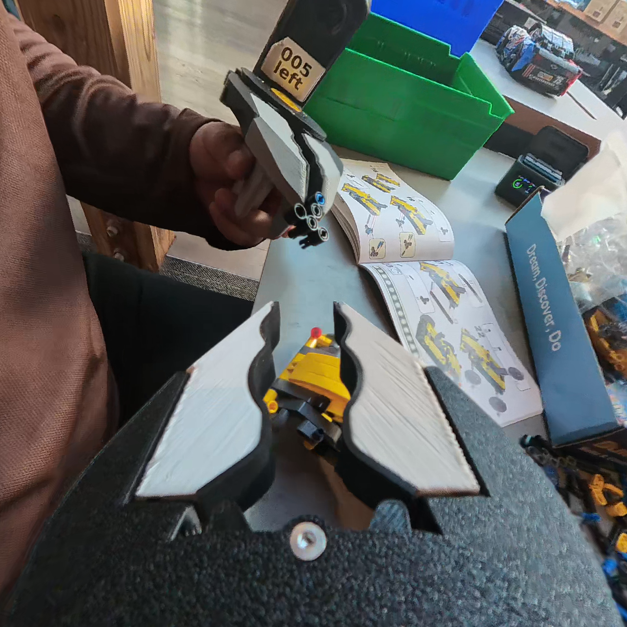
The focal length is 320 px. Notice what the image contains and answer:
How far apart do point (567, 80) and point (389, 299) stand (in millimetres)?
741

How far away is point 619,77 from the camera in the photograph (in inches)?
102.55

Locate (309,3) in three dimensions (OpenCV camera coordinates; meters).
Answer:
(-0.002, -0.201, 0.225)

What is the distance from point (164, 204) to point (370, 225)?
19.1 cm

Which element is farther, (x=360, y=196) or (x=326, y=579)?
(x=360, y=196)

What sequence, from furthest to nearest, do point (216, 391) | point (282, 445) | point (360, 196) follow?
point (360, 196), point (282, 445), point (216, 391)

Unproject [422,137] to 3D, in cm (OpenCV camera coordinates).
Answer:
(14.5, -23.2, 44.6)

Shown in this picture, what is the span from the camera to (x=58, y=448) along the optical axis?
19.5 cm

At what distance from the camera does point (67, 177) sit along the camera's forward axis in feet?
0.886

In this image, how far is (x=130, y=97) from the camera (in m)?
0.259

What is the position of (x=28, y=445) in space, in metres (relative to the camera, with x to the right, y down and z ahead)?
(-0.165, 0.077, 0.176)

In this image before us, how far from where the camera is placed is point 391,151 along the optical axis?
0.464 meters

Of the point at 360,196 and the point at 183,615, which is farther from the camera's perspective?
the point at 360,196

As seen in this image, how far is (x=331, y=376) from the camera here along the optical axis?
18.5 centimetres

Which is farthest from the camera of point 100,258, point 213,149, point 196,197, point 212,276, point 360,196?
point 212,276

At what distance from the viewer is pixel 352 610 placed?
41 mm

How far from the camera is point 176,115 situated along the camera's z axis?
0.859 feet

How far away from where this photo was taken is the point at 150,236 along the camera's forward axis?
95.1 centimetres

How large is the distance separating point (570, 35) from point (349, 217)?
3.774 meters

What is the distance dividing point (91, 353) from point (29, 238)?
0.096 meters

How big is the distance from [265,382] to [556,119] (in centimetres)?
77.5

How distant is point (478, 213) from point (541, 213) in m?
0.120
